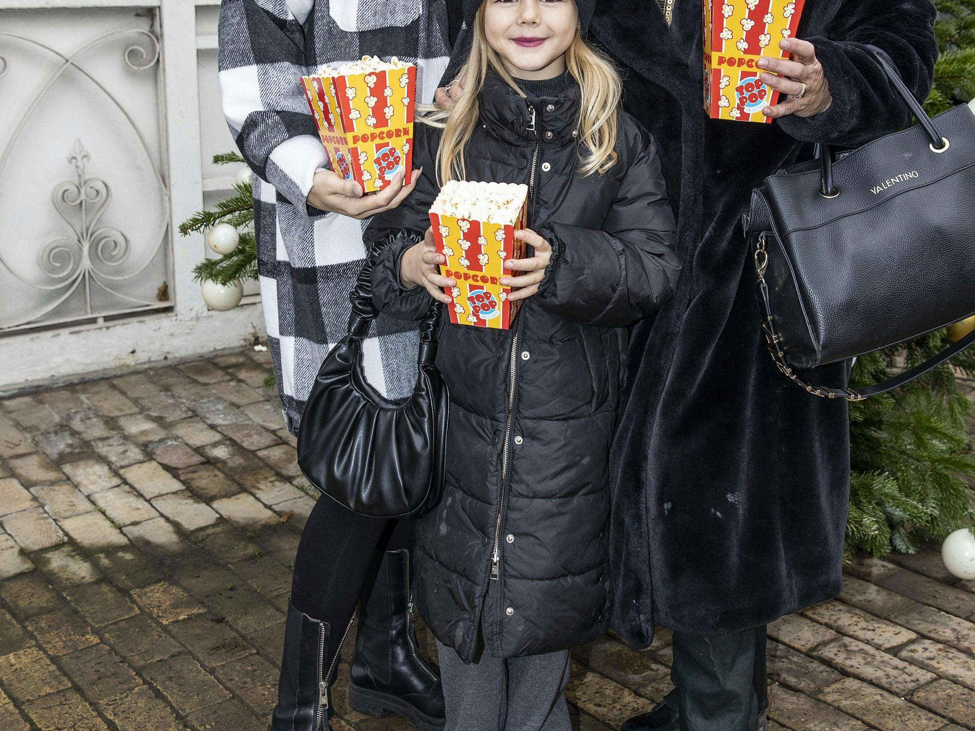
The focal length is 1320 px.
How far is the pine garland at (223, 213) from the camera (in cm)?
394.5
